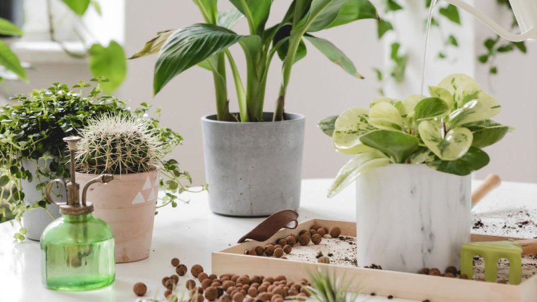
Estimate how far from the lens the green glass spray bottle is.
~132 centimeters
Work out whether the gray concrete pot at <253, 164> or the terracotta pot at <127, 211> is the more distant one.
the gray concrete pot
Do you know how wide the gray concrete pot at <253, 164> is?
~16 centimeters
If you measured straight from the small potted plant at <415, 171> to the gray concrete pot at <253, 164> with a ruler, what would you get?
~45 centimeters
